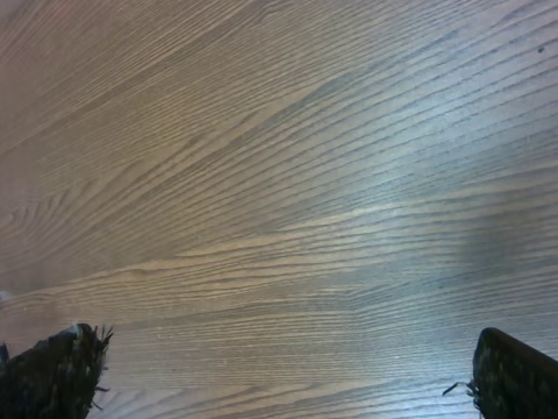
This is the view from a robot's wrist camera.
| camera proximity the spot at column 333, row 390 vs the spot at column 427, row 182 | The spot at column 427, row 182 |
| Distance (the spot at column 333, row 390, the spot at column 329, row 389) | 0.4 centimetres |
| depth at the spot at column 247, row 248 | 40.3 centimetres |
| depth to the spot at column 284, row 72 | 36.0 centimetres |
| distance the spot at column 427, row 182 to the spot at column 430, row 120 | 5.1 centimetres |
